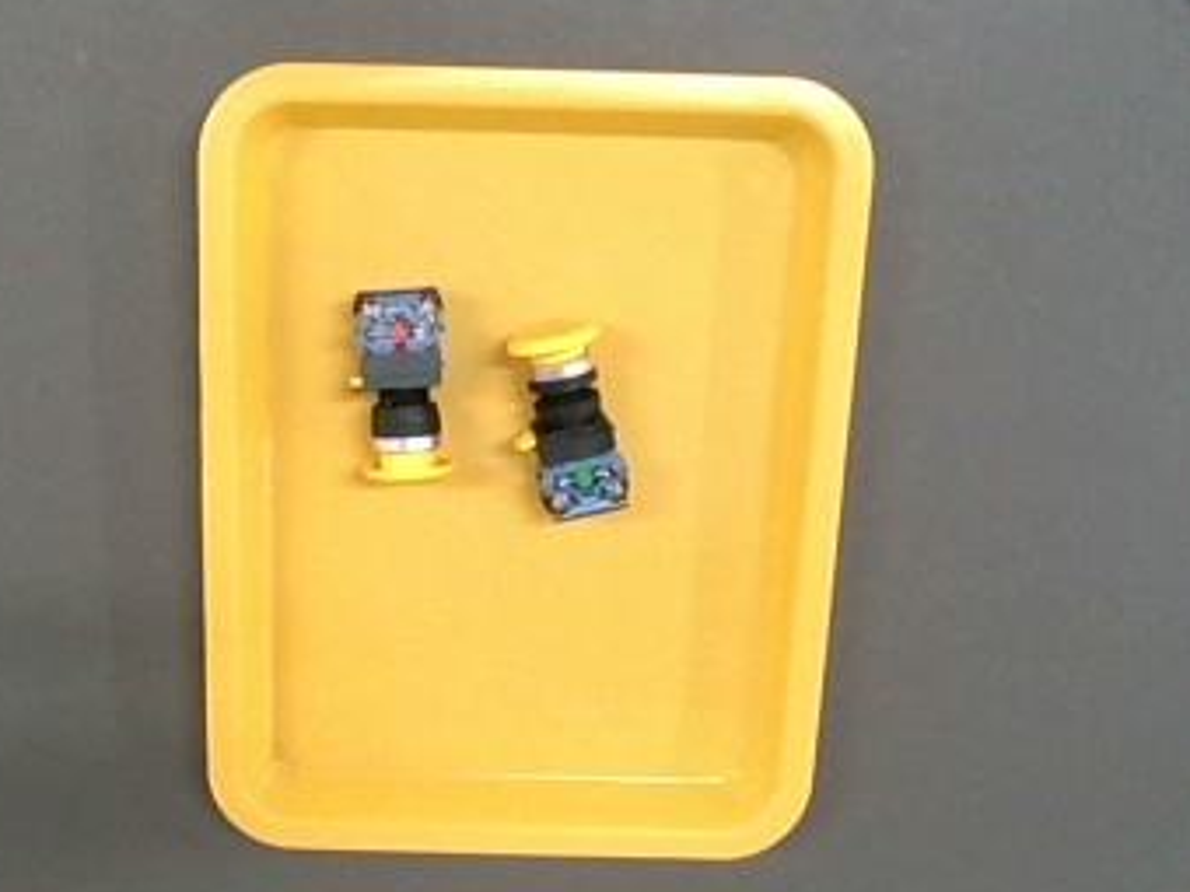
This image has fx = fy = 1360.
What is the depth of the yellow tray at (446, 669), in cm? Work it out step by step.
Real size ≈ 33.3 cm
Edge pixels: (516, 850), (538, 70)
Size in pixels = sqrt((538 - 516)^2 + (850 - 70)^2) = 780 px
Distance from the camera = focal length * real size / size in pixels = 1360 * 33.3 / 780 = 58.1 cm
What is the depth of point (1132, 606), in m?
0.598
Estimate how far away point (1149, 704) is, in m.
0.609
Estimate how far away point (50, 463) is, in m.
0.594
